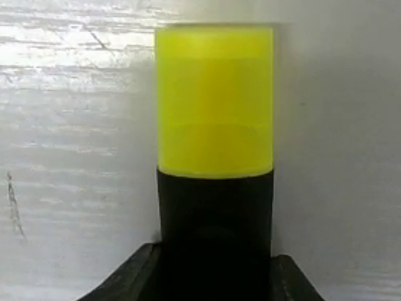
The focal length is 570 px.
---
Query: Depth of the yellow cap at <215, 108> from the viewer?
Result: Roughly 119mm.
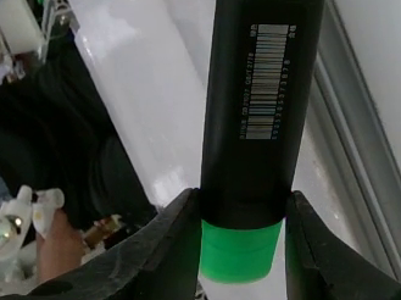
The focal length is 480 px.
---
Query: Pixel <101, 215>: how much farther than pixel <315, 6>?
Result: Roughly 1011mm.
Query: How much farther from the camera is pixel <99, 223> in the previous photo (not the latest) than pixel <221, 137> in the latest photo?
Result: 29mm.
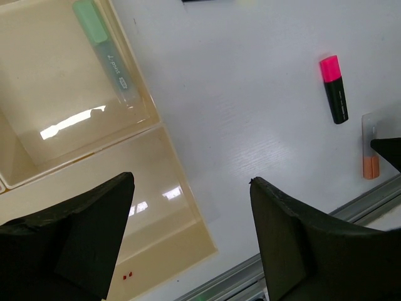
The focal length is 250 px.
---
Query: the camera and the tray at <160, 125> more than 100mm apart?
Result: Yes.
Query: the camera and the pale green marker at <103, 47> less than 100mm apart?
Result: No.
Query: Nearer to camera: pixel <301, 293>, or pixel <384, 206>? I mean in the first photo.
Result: Pixel <301, 293>.
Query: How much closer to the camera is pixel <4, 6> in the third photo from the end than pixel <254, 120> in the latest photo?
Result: 218mm.
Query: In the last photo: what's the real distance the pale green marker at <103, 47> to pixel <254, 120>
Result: Roughly 215mm.
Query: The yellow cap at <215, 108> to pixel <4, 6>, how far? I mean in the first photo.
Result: Roughly 56mm.
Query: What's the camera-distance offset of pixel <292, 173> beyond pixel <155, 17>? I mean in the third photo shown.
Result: Roughly 106mm.
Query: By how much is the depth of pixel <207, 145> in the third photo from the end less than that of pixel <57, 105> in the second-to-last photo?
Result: 924mm.
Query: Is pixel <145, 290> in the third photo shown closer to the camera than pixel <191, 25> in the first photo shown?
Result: No.
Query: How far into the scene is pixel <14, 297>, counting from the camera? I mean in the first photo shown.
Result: Roughly 155mm.
